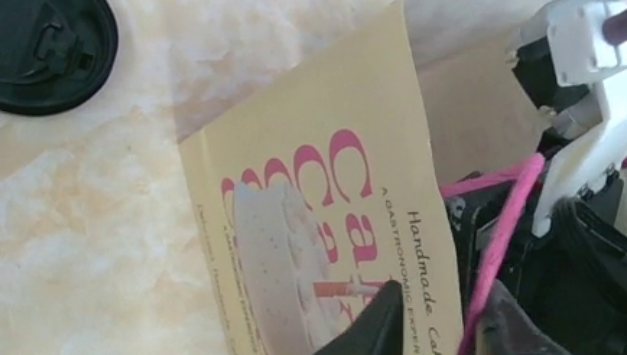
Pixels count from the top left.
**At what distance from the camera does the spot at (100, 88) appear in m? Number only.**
0.434

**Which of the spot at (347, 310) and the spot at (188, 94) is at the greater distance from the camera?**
spot at (188, 94)

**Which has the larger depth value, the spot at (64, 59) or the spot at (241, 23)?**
spot at (241, 23)

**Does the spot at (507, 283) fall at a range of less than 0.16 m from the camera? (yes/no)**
No

